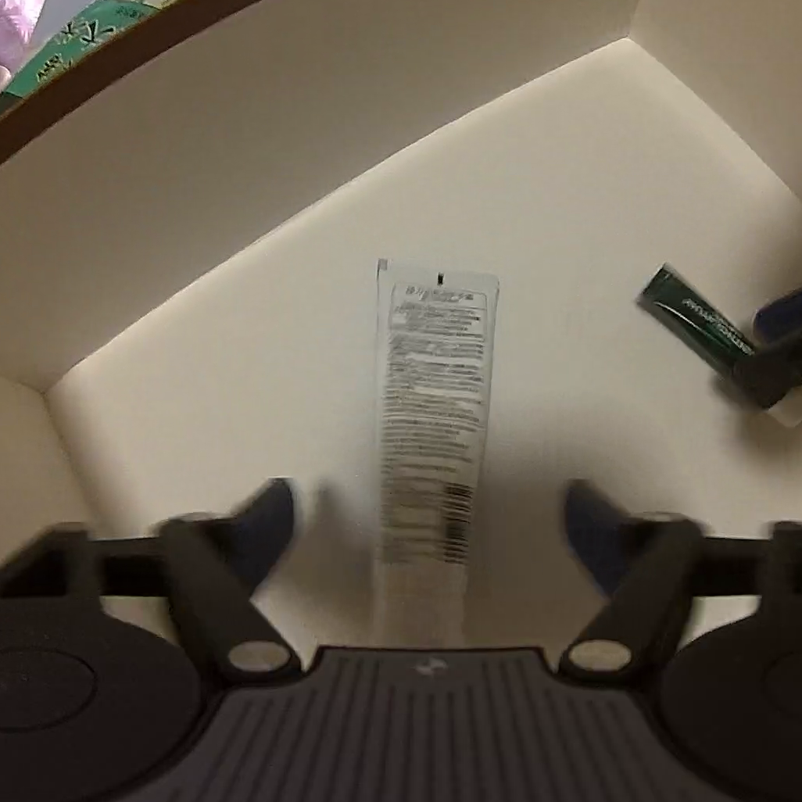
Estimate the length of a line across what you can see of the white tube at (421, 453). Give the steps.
True span: about 3.4 cm
Opposite edges: (377, 453), (484, 454)
Span in pixels = sqrt((484 - 377)^2 + (454 - 453)^2) = 107 px
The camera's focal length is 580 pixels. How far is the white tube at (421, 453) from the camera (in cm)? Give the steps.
Distance = focal length * true span / span in pixels = 580 * 3.4 / 107 = 18.4 cm
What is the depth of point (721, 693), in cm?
4.9
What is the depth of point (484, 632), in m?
0.183
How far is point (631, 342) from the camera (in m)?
0.217
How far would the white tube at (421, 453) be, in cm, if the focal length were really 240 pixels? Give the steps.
Distance = focal length * true span / span in pixels = 240 * 3.4 / 107 = 7.6 cm
